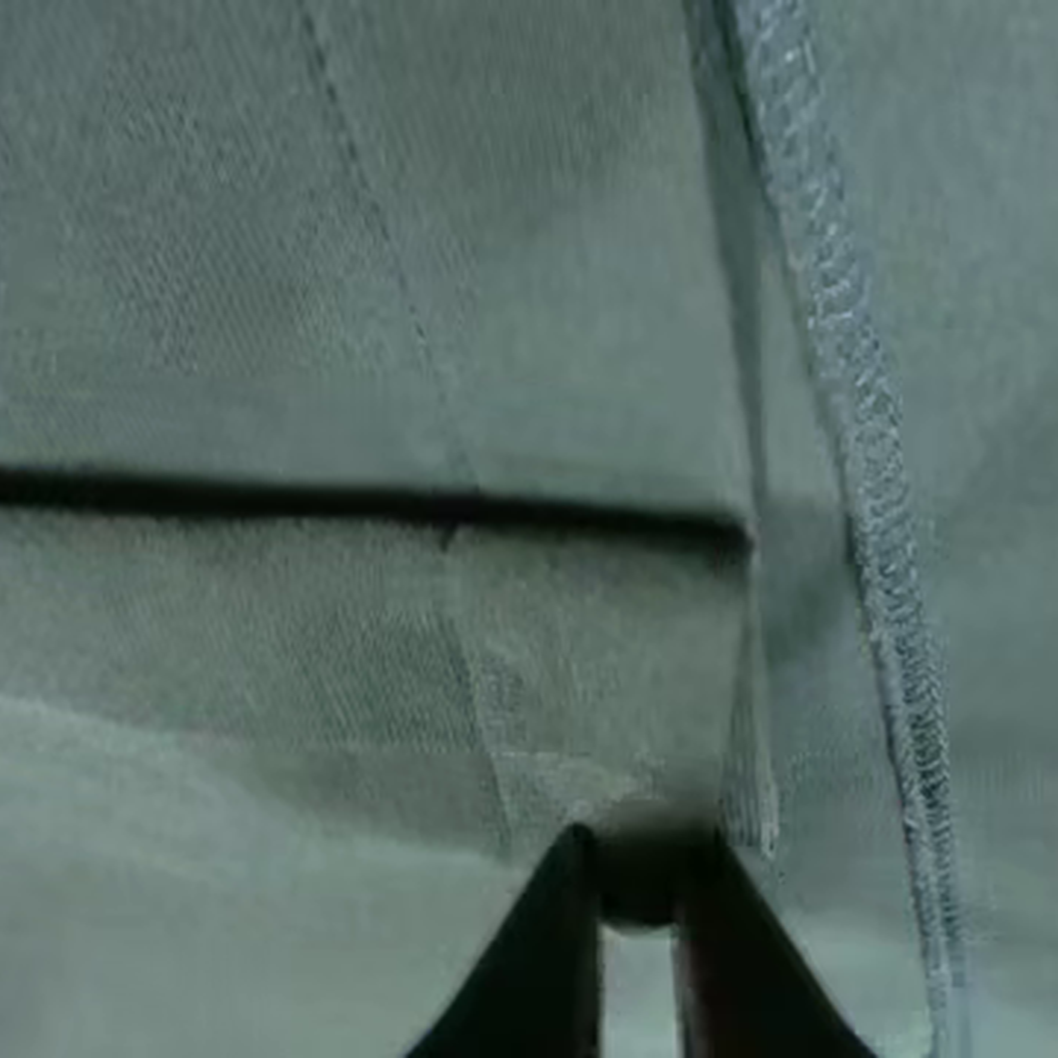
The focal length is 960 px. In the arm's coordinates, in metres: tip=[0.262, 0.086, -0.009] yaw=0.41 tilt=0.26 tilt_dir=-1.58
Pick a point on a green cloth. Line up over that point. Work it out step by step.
Green cloth: at (186, 251)
Spot straight below the gripper: (656, 875)
Error right in the image ~ -0.032 m
Error up in the image ~ 0.061 m
Image right, in the arm's axes = (cos(yaw), sin(yaw)) = (cos(0.41), sin(0.41)) = (0.917, 0.399)
Image up, in the arm's axes = (-sin(yaw), cos(yaw)) = (-0.399, 0.917)
Move = error right * image right + error up * image up = -0.032 * (0.917, 0.399) + 0.061 * (-0.399, 0.917) = (-0.054, 0.043) m
Goal = tip + move = (0.262, 0.086) + (-0.054, 0.043) = (0.208, 0.129) m
Distance to move = sqrt((-0.054)**2 + 0.043**2) = 0.069 m
Already lined up (within 0.02 m)? 0.069 >= 0.02, so no
